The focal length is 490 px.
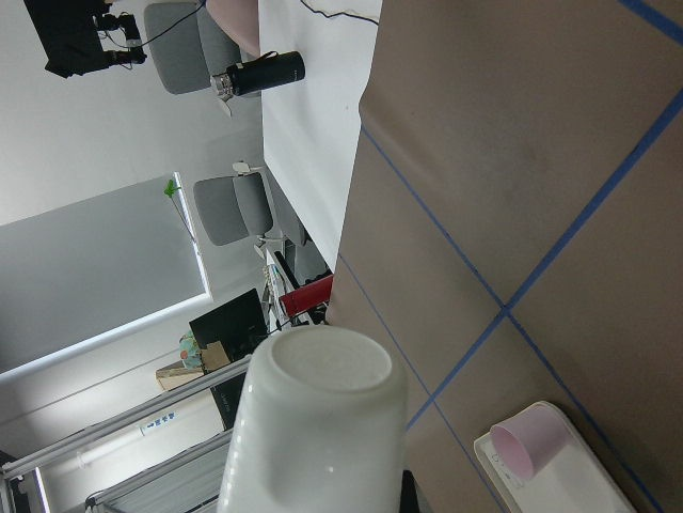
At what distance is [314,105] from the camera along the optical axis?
4.176 feet

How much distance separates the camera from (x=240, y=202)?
10.243ft

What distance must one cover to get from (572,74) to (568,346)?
0.32m

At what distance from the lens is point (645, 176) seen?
0.43 meters

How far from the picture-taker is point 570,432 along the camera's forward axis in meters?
0.64

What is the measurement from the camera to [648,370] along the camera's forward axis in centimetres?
50.7

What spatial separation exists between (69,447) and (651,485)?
4.269 ft

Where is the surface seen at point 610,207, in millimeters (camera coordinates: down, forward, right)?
(-45, 477, 260)

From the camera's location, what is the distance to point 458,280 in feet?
2.51

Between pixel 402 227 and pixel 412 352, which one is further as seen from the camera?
pixel 412 352

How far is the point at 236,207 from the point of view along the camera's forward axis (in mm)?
3165

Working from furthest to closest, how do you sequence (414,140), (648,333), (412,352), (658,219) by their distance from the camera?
(412,352) → (414,140) → (648,333) → (658,219)

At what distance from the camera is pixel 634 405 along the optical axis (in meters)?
0.54

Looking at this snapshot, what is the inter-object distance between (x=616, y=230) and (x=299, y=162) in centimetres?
114.9

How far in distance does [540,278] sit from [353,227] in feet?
1.70

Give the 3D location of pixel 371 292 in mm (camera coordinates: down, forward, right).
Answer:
(84, 1104, 65)

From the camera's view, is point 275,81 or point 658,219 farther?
point 275,81

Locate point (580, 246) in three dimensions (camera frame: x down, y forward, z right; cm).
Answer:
(-0.9, 52.8, 25.4)

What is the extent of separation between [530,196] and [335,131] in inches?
28.58

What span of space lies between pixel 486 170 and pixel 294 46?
81.9 centimetres

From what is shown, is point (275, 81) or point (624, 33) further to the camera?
point (275, 81)

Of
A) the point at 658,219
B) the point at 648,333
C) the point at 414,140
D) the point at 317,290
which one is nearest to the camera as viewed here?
the point at 658,219

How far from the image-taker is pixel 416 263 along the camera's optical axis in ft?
2.85
